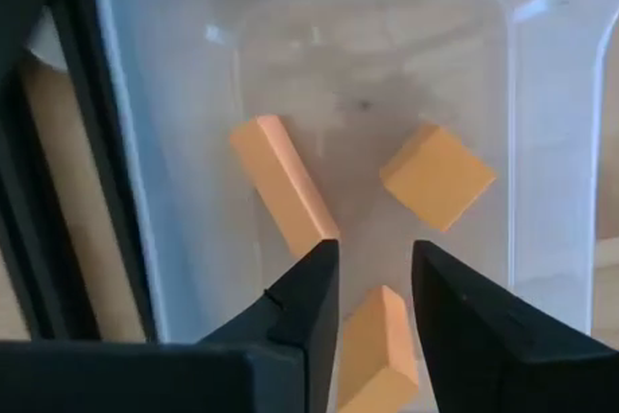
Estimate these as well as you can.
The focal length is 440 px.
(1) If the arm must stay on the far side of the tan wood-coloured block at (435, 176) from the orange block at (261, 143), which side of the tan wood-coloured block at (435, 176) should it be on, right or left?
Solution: right
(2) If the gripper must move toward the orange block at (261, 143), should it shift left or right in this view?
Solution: left
